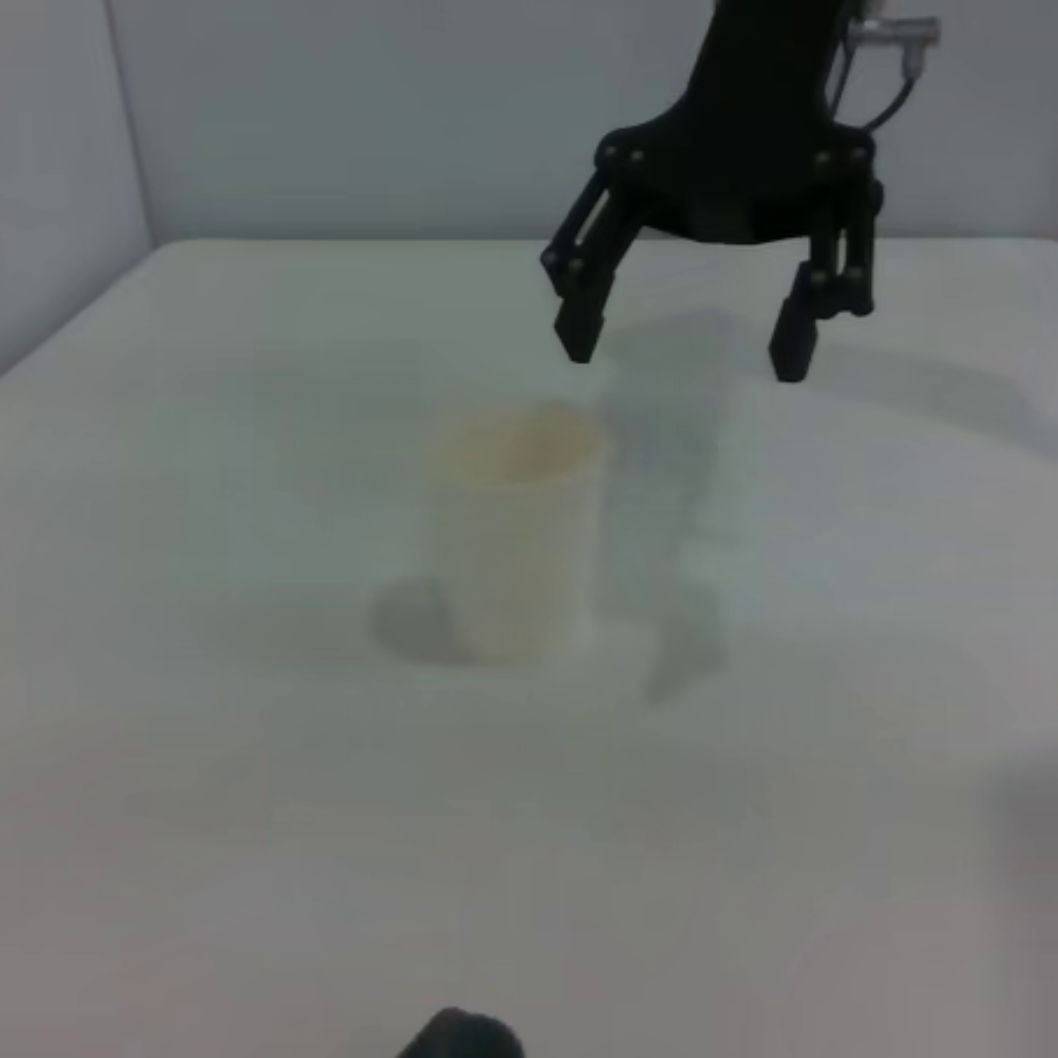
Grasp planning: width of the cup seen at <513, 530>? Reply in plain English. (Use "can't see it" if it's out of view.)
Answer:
2.3 inches
